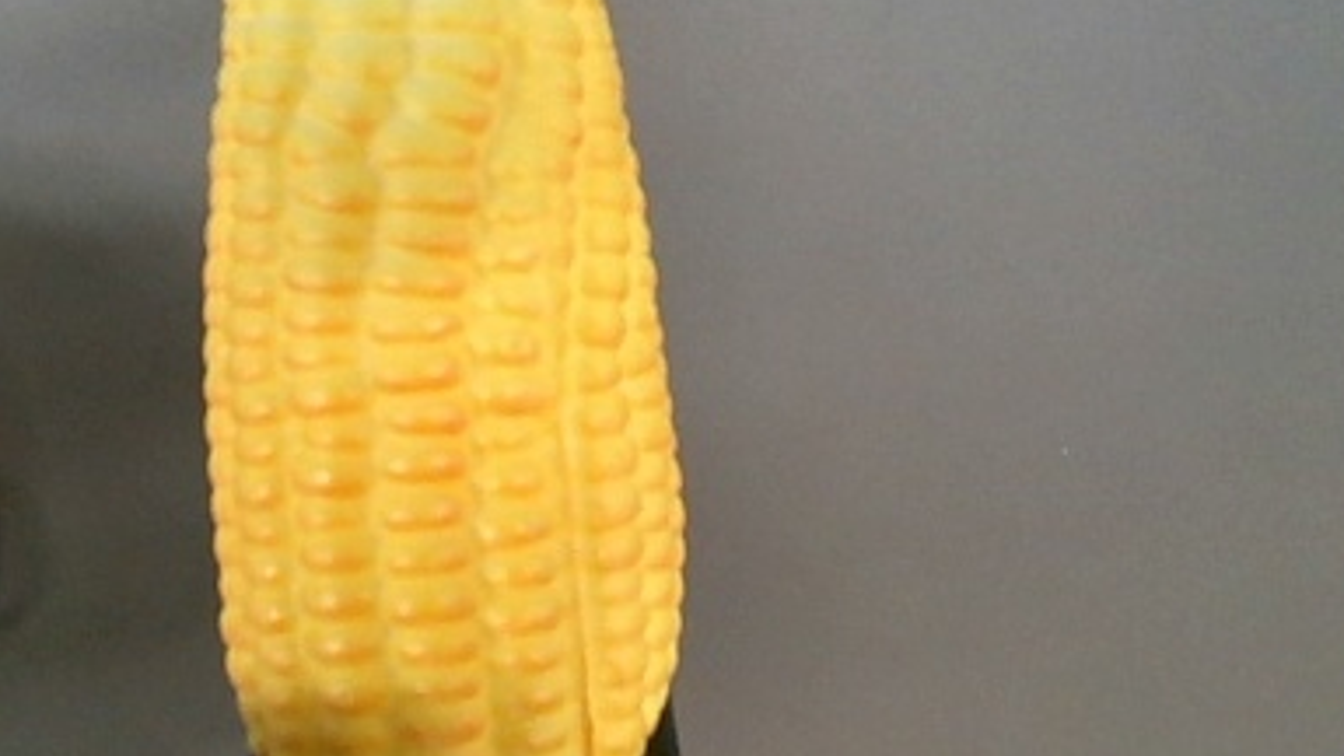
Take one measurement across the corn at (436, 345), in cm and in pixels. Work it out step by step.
Real size ~ 4.3 cm
Opposite edges: (203, 364), (660, 328)
Size in the image = sqrt((660 - 203)**2 + (364 - 328)**2) = 458 px
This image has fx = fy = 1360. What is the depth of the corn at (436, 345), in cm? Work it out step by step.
Depth = focal length * real size / size in the image = 1360 * 4.3 / 458 = 12.8 cm
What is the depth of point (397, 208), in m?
0.116
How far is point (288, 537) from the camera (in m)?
0.121
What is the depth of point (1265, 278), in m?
0.438
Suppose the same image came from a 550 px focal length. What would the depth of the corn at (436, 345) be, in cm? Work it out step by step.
Depth = focal length * real size / size in the image = 550 * 4.3 / 458 = 5.2 cm
